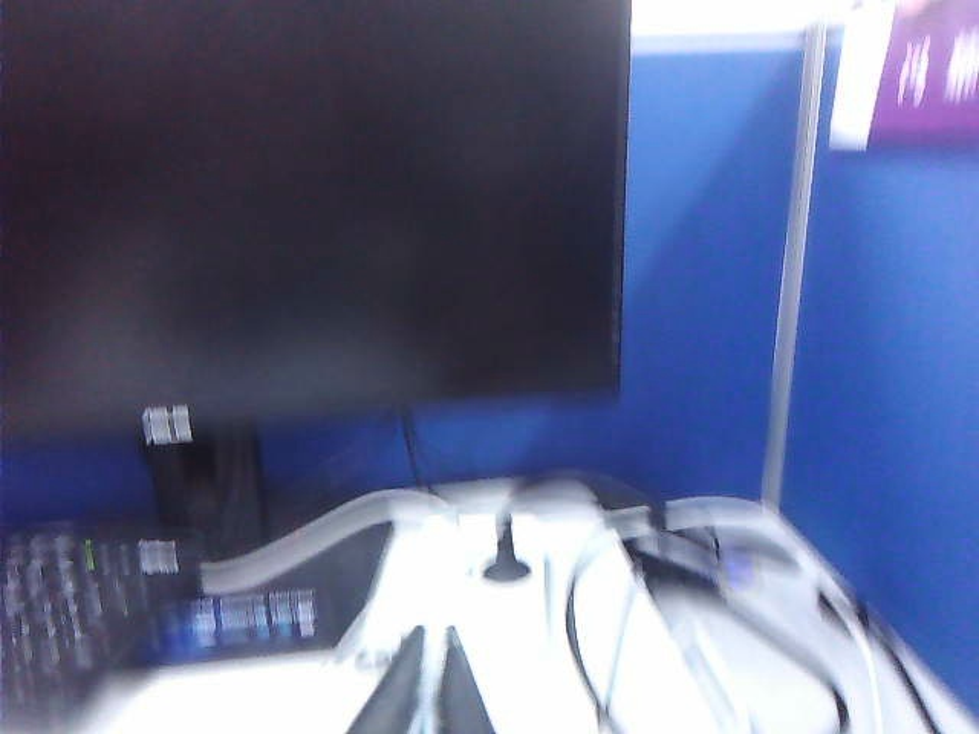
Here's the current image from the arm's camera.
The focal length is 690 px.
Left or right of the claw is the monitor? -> Left.
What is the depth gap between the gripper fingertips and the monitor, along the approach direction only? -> 349 millimetres.
